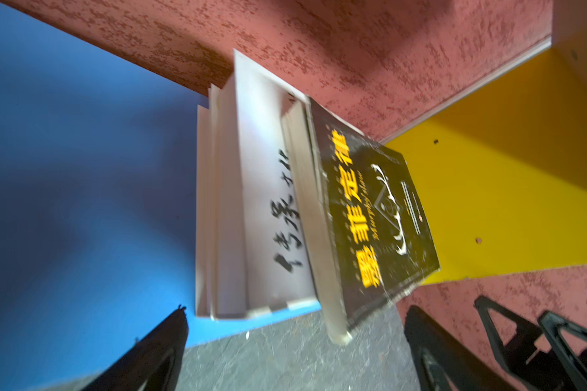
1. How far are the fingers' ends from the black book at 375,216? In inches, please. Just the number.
4.6
